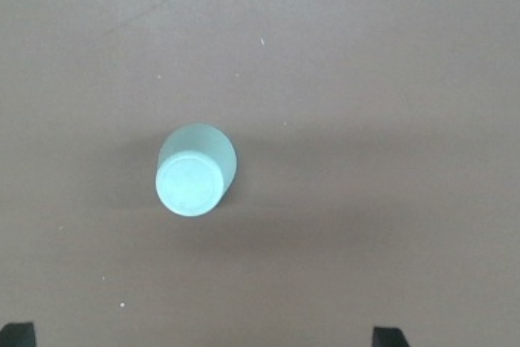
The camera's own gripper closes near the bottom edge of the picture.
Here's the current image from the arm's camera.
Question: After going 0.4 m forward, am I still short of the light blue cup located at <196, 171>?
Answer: No.

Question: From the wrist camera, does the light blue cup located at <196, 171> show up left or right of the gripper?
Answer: Left for the light blue cup located at <196, 171>.

